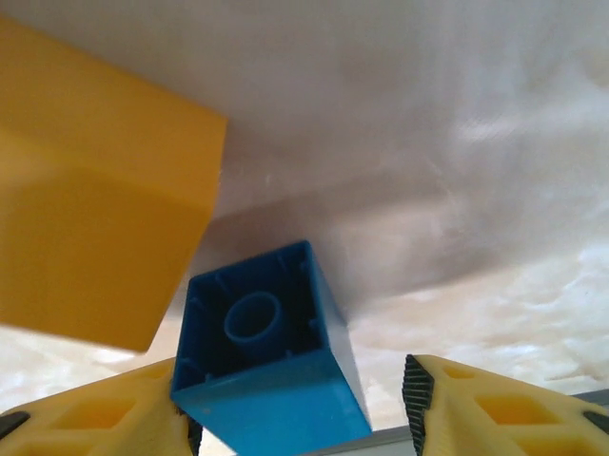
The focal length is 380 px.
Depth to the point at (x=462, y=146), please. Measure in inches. Estimated at 3.1 inches.
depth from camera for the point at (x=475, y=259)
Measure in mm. About 101 millimetres.
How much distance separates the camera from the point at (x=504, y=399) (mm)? 69 millimetres or so.
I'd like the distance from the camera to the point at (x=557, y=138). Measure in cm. It's about 8.1 centimetres away.
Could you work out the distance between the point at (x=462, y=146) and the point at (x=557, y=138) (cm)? It's about 2.2 centimetres.
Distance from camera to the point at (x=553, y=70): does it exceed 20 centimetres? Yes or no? No
